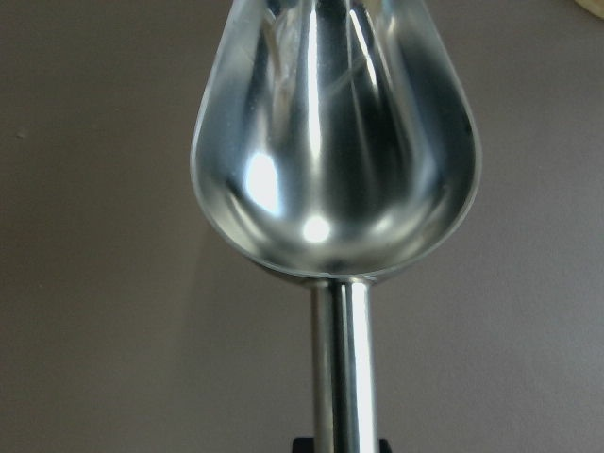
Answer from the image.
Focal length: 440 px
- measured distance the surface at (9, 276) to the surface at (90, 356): 7 centimetres
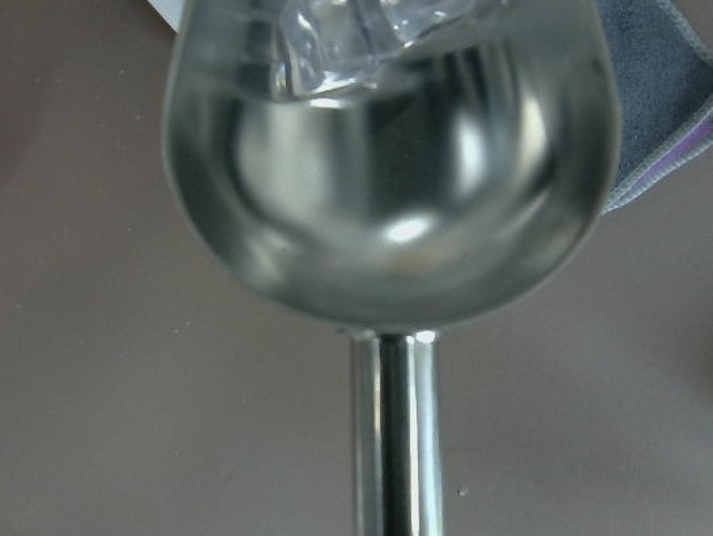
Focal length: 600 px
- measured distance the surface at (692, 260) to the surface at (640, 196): 5 centimetres
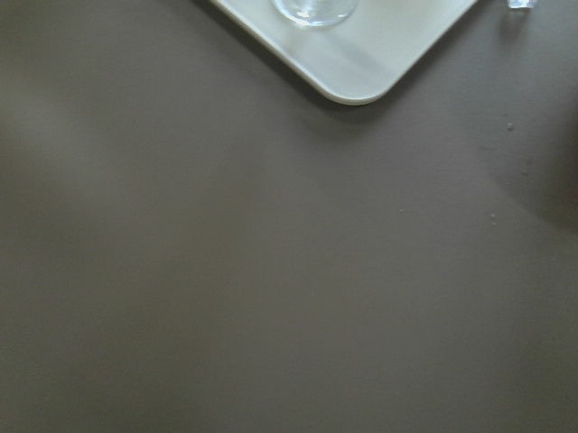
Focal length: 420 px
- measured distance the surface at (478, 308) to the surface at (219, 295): 17 centimetres
